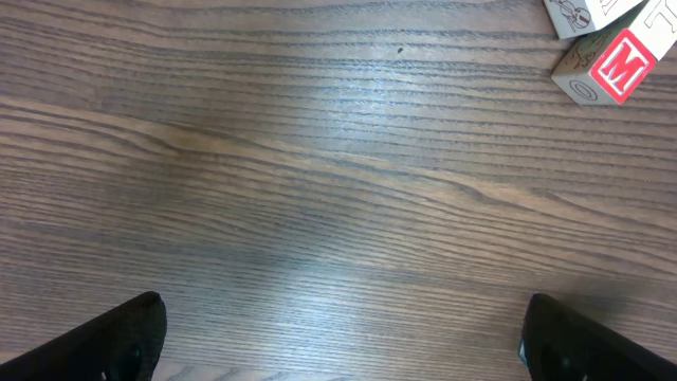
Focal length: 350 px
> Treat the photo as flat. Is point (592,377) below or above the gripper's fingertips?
below
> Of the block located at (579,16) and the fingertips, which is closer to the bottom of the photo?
the fingertips
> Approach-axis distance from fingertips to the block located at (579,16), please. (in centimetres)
around 14.1 cm
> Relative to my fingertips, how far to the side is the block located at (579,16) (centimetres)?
13.3 cm to the right
